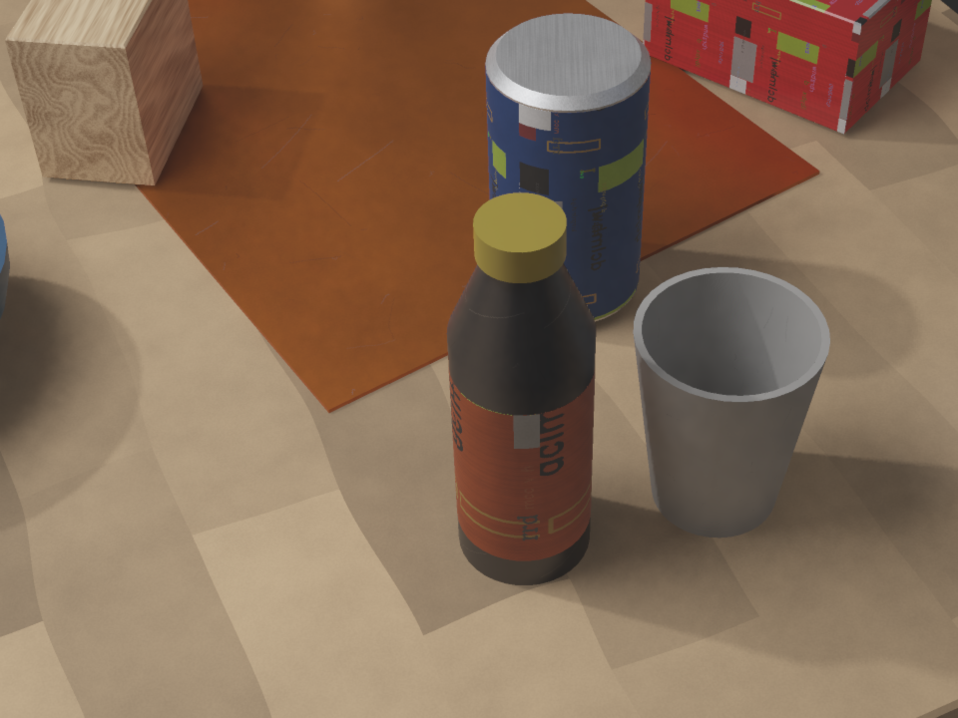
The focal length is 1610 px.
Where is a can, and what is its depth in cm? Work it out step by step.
Position in the image: (576, 141)
Opposite edges: (488, 162), (644, 170)
Size in the image = sqrt((644 - 488)^2 + (170 - 162)^2) = 156 px
True size: about 6.4 cm
Distance = focal length * true size / size in the image = 1610 * 6.4 / 156 = 66.1 cm
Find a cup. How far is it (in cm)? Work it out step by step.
Position in the image: (724, 352)
Opposite edges: (666, 519), (754, 270)
Size in the image = sqrt((754 - 666)^2 + (519 - 270)^2) = 264 px
True size: about 10.3 cm
Distance = focal length * true size / size in the image = 1610 * 10.3 / 264 = 62.8 cm
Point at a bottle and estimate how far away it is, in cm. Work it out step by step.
Position in the image: (522, 397)
Opposite edges: (450, 388), (594, 388)
Size in the image = 594 - 450 = 144 px
True size: about 4.9 cm
Distance = focal length * true size / size in the image = 1610 * 4.9 / 144 = 54.8 cm
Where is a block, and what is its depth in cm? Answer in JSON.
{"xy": [105, 85], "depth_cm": 74.6}
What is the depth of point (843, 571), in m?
0.61
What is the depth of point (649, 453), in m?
0.62
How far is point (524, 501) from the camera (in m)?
0.57
